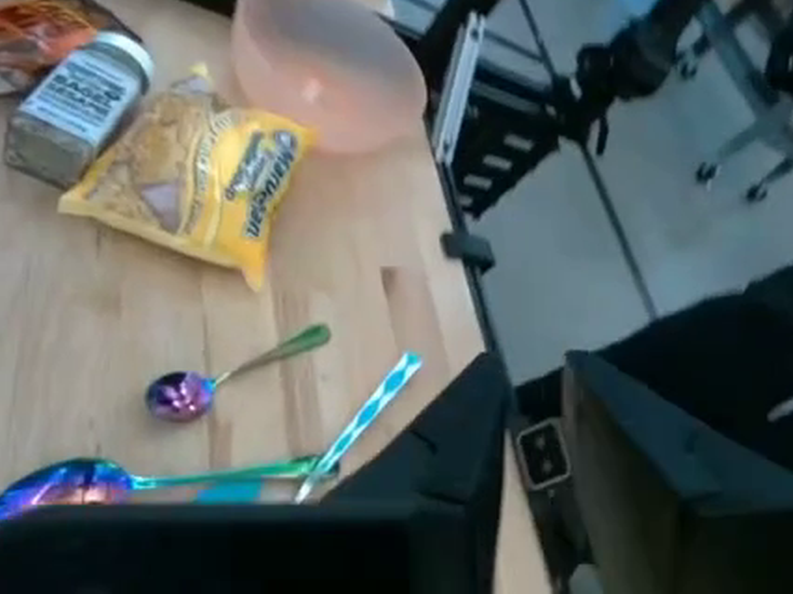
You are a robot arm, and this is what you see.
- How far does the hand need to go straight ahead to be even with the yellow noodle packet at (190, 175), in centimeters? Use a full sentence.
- Projected onto the approach axis, the distance from the fingertips to the yellow noodle packet at (190, 175) comes to 27.6 cm.
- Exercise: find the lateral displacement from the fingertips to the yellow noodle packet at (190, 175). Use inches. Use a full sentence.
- Centering the tool tip on the yellow noodle packet at (190, 175) calls for a sideways translation of 7.4 in to the left.
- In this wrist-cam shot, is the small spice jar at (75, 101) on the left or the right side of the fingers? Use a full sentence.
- To line up with the small spice jar at (75, 101), the gripper must shift left.
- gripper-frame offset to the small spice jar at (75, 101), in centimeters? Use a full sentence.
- It's 25.0 cm to the left, 2.6 cm up and 27.3 cm forward in the gripper's frame.
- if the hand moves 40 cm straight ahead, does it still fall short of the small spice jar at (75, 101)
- No
